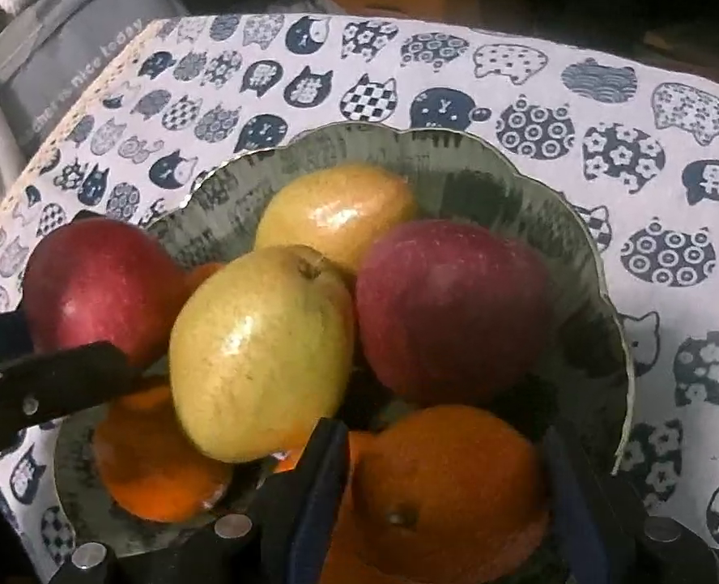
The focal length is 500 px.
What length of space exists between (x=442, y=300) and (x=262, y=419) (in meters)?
0.07

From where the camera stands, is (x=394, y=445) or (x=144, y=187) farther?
(x=144, y=187)

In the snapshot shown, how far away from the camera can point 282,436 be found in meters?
0.15

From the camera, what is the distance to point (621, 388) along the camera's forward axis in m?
0.12

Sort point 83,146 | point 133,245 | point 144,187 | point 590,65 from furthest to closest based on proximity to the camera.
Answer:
point 83,146 → point 144,187 → point 590,65 → point 133,245

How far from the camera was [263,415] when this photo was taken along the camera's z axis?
148 millimetres

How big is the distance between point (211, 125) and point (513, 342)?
0.945 ft

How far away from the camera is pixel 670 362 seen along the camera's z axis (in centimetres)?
15.5

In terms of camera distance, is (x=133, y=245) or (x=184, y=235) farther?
(x=184, y=235)

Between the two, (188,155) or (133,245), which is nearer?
(133,245)

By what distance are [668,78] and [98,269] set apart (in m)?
0.28

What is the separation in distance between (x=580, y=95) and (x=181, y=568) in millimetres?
253

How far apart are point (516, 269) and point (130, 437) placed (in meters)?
0.15

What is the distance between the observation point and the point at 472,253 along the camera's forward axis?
147mm

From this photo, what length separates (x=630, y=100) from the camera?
212mm

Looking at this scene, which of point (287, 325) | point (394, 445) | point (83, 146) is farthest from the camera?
point (83, 146)

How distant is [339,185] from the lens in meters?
0.19

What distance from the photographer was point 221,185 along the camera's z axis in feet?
0.83

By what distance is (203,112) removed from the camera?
35.3cm

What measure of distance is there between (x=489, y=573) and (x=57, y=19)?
0.56 meters

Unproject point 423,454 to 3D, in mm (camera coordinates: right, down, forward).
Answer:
(12, 33, 96)

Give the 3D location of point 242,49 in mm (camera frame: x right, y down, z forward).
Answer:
(-99, -192, 359)

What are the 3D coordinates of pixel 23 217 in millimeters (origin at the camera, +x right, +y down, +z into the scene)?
(-311, -69, 378)
